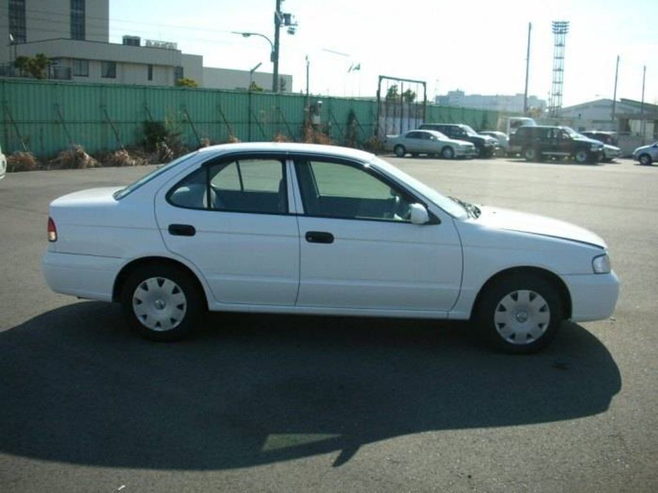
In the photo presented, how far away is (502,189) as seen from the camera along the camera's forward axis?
21.2m

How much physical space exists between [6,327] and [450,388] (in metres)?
3.79

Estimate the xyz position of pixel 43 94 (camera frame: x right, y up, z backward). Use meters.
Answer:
(-9.63, 5.15, -26.14)

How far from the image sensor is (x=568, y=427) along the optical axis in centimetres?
480

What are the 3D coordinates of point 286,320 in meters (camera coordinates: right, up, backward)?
(-0.39, -0.68, -7.15)

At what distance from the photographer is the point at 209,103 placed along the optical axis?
3303cm

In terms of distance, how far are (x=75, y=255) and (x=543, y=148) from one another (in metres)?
36.5

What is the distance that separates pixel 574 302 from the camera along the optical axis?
6156 millimetres

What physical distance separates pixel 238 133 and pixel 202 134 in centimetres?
246

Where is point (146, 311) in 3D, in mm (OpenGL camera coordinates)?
(-1468, -520, -6246)

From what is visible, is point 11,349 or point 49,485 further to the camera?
point 11,349

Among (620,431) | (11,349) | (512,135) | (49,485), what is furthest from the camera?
(512,135)

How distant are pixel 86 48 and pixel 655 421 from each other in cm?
7130

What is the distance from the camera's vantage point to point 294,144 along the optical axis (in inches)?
264

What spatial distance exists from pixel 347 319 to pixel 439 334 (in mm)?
908

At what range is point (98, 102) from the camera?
92.3ft

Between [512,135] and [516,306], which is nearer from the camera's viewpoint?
[516,306]

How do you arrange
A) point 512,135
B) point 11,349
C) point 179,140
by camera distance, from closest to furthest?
point 11,349 < point 179,140 < point 512,135

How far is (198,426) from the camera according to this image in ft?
15.4

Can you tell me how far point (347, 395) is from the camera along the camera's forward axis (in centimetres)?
527

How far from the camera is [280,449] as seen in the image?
174 inches

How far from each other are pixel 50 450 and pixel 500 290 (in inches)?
138

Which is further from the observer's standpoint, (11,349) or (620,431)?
(11,349)
